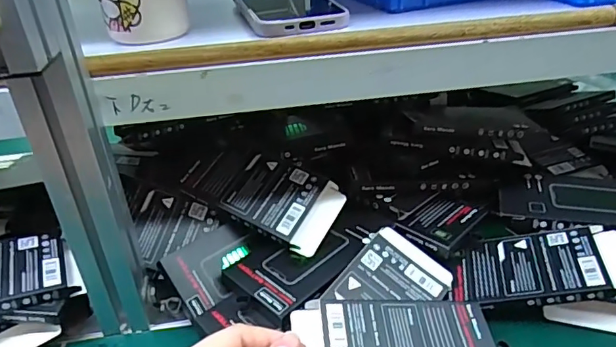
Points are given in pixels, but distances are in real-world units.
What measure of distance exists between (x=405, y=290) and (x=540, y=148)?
9.75 inches

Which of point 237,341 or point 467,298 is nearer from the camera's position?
point 237,341

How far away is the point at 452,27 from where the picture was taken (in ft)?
1.254

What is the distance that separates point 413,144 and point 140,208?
27.6 centimetres

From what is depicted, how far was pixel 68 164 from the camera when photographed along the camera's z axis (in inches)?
13.80

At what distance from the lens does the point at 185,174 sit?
1.574 ft

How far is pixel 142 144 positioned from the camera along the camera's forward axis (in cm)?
57.2

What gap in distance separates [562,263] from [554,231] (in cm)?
4.5

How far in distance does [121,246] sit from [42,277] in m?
0.080

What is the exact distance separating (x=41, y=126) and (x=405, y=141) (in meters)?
0.330

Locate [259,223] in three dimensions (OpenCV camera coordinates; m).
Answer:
(-0.044, 0.046, 0.450)

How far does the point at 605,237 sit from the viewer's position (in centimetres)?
42.5

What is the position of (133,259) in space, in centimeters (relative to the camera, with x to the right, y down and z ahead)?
(-14.6, 7.2, 41.4)

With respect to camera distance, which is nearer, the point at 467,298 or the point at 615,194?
the point at 467,298

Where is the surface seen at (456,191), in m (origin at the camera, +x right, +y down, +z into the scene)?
(0.153, 0.019, 0.511)

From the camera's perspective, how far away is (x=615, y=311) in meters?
0.429

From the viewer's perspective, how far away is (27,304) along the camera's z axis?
1.314 ft

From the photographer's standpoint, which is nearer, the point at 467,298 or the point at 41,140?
the point at 41,140

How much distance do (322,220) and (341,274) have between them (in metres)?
0.062

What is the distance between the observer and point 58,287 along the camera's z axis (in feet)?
1.347

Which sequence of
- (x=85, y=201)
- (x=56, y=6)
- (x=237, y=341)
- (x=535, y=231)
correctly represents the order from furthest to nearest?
1. (x=535, y=231)
2. (x=85, y=201)
3. (x=56, y=6)
4. (x=237, y=341)

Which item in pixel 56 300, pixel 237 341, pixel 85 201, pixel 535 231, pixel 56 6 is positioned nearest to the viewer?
pixel 237 341

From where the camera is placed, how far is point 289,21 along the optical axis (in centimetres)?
36.9
